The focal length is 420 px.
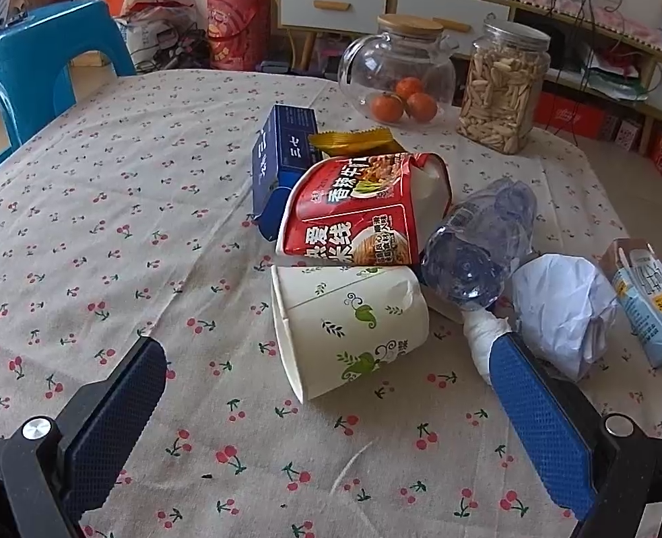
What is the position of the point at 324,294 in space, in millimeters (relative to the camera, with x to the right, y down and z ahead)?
(-4, 14, 226)

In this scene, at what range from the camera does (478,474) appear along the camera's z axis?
20.3 centimetres

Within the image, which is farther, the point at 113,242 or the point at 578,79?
the point at 578,79

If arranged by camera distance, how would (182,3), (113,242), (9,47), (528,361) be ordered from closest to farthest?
(528,361) < (113,242) < (9,47) < (182,3)

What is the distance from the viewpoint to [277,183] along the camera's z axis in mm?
310

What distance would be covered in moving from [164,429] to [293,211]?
0.532 feet

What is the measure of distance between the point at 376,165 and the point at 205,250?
0.473ft

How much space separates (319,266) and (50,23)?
2.139 feet

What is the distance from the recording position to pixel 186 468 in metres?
0.197

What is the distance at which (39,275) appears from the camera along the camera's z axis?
0.278 meters

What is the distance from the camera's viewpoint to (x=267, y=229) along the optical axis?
12.76 inches

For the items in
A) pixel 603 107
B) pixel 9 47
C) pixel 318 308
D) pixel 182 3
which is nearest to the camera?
pixel 318 308

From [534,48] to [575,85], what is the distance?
3.243 ft

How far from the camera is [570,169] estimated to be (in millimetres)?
455

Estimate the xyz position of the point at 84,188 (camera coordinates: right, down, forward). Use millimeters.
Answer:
(-251, -76, 364)

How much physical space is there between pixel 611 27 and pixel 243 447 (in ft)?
4.852

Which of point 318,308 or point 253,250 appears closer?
point 318,308

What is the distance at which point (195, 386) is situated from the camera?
23.3cm

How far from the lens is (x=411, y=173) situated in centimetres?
26.0

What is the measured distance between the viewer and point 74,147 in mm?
422

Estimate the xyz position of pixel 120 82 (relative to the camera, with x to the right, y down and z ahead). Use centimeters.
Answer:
(-35.2, -30.2, 57.6)

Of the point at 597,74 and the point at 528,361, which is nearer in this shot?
the point at 528,361

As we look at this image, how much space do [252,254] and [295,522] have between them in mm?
200
